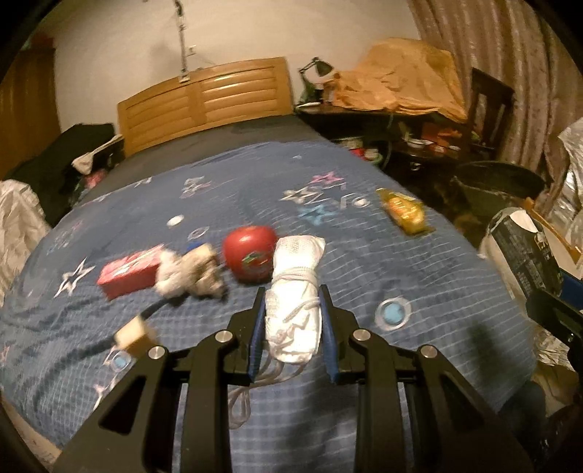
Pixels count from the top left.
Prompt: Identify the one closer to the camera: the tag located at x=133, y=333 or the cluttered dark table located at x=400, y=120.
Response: the tag

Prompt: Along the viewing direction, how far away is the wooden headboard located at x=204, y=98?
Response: 1.422m

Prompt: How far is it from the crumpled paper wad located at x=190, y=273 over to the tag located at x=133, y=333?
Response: 0.108m

